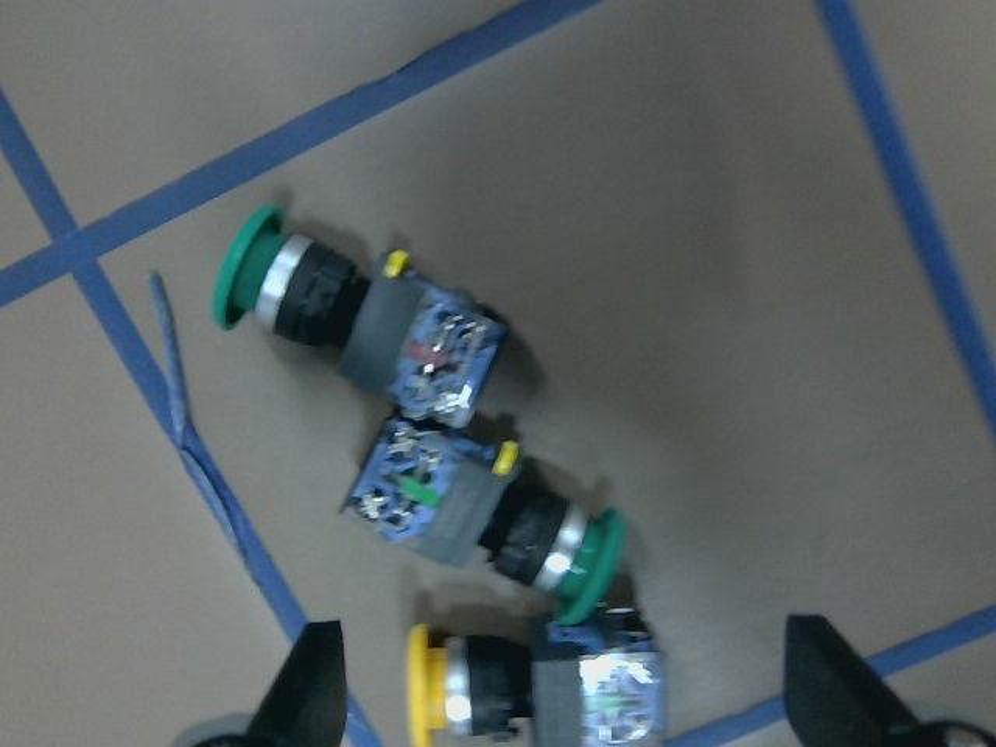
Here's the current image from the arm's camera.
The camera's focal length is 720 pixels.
Question: Work out how much the end effector should move sideways and vertically to point at the green cap at column 254, row 249.
Answer: 8.0 centimeters to the left, 8.7 centimeters up

Question: Project the fingertip-to-green cap at column 254, row 249 vector onto the approach axis: how long is it?
Answer: 4.4 centimeters

